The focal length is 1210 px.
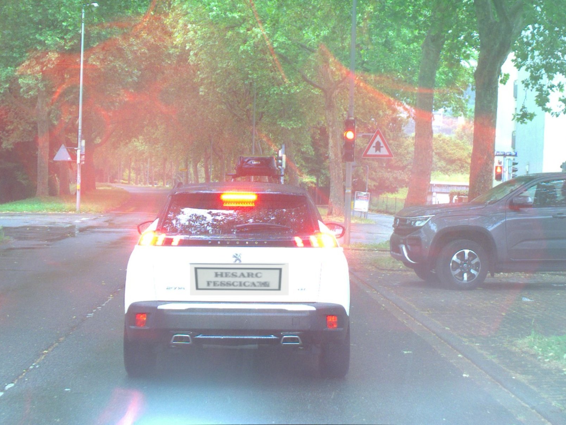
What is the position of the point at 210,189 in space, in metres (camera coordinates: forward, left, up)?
(9.17, 0.55, 0.17)

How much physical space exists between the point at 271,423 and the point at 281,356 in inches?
19.8

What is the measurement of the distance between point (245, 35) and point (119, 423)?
40.9 metres

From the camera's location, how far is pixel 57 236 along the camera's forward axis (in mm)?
8876

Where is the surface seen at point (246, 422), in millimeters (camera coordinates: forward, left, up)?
(8846, 266, -1522)

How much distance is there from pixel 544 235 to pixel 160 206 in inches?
410

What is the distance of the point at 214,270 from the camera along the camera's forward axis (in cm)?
893

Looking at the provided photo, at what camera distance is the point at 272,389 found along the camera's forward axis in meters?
8.94

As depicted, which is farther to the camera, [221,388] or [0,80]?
[0,80]

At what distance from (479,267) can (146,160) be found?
33.1ft

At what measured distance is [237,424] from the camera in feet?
28.8

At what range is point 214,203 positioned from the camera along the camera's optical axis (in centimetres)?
897

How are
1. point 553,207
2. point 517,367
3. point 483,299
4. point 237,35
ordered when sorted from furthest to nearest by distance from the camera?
point 237,35, point 553,207, point 483,299, point 517,367

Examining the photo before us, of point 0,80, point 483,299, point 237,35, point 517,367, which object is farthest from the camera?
point 0,80

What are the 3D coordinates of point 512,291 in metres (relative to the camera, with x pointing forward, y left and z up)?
(18.37, -3.47, -1.18)

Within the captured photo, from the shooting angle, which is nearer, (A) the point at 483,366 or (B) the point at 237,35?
(A) the point at 483,366

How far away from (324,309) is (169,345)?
1.18m

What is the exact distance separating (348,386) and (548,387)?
1.55m

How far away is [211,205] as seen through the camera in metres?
9.06

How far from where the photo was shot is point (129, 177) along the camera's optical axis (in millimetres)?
9008

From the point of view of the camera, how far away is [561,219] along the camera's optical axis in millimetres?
18267

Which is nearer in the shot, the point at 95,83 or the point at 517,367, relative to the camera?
the point at 517,367

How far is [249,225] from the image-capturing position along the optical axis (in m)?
8.99
